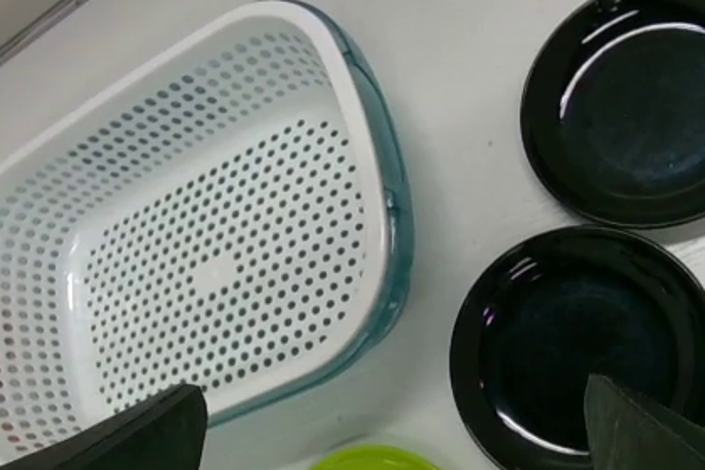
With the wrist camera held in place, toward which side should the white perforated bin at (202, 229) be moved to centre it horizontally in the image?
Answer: right
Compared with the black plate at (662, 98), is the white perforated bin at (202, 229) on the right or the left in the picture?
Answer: left
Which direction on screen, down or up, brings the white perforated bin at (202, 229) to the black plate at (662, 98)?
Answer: up
